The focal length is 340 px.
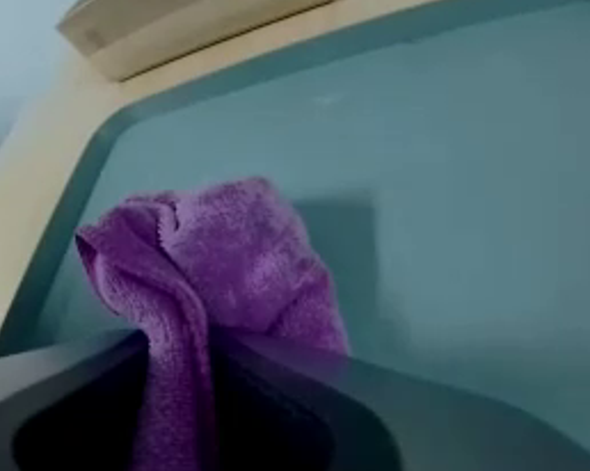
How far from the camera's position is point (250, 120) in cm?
19.7

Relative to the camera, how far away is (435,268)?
12.6cm

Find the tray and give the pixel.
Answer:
(536, 158)

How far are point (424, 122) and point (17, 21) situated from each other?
1.206 meters

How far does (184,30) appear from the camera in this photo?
21.5 cm

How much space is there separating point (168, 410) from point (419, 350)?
0.078 meters

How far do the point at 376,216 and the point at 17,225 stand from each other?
11.82 inches

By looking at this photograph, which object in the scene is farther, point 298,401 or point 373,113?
point 373,113

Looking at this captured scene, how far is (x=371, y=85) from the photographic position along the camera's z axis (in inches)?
6.87

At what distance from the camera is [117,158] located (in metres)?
0.228

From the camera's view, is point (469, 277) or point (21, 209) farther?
point (21, 209)

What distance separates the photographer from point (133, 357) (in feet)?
0.285

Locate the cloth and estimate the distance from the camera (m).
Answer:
(227, 261), 0.109 m

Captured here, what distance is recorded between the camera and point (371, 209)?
5.72 inches

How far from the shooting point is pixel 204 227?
0.351 feet

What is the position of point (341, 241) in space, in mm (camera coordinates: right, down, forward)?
(19, 2, 143)

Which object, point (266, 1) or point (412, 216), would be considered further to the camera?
point (266, 1)

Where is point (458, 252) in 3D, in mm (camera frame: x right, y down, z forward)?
(58, 7, 125)
